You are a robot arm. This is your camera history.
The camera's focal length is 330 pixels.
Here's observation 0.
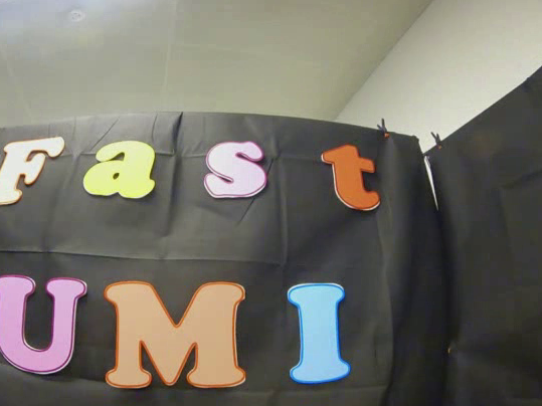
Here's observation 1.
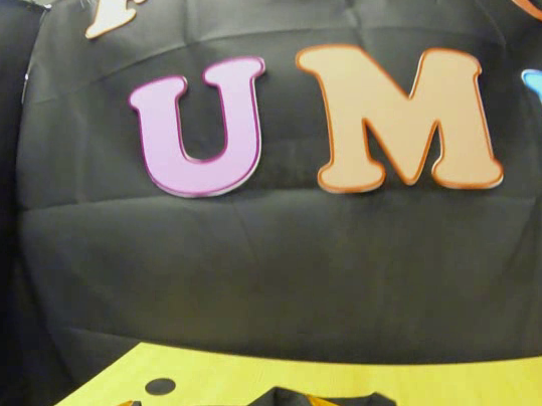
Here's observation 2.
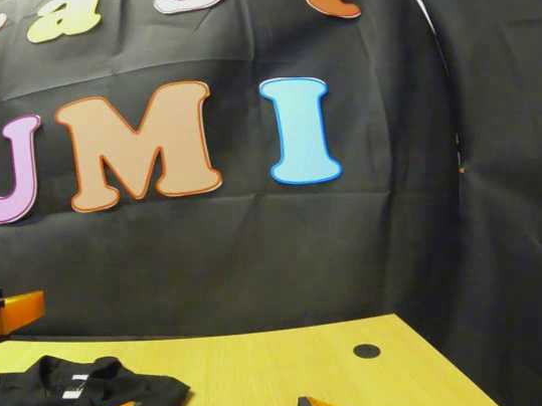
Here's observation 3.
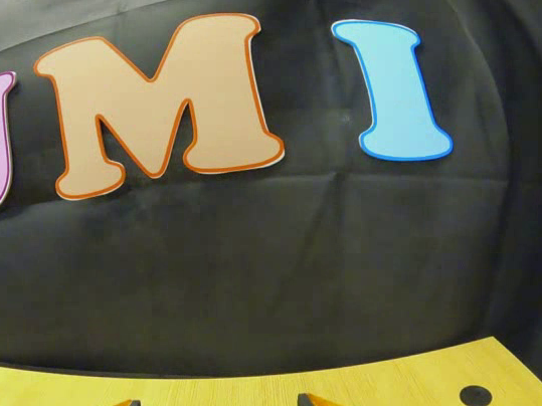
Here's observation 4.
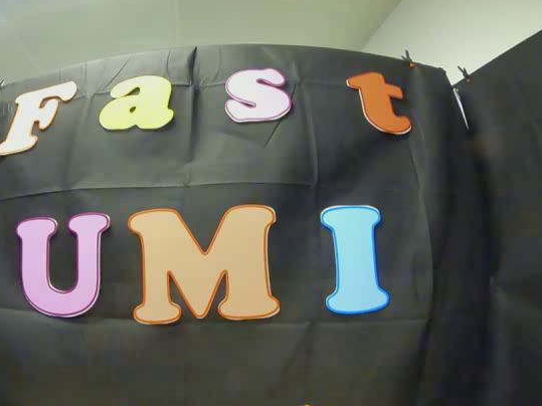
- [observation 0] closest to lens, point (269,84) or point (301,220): point (301,220)
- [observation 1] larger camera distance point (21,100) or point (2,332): point (21,100)
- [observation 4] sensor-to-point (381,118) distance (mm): 963
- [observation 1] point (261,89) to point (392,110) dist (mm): 244
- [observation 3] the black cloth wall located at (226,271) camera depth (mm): 478
